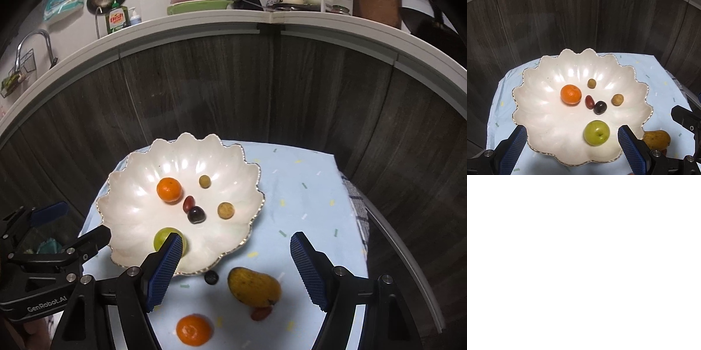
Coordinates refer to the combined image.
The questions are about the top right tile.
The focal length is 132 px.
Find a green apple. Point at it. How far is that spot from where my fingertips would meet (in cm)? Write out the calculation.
Where the fingertips would meet: pixel (571, 125), depth ~ 13.1 cm
Green apple: pixel (596, 132), depth ~ 21.7 cm
Forward = object depth - fingertip depth = 21.7 - 13.1 = 8.6 cm
Right of the fingertips ~ 4.3 cm
Down from the fingertips ~ 3.7 cm
Distance = sqrt(forward**2 + right**2 + down**2) = sqrt(8.6**2 + 4.3**2 + 3.7**2) = 10.3 cm
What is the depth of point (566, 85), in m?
0.29
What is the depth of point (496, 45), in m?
0.35
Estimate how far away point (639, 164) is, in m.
0.07
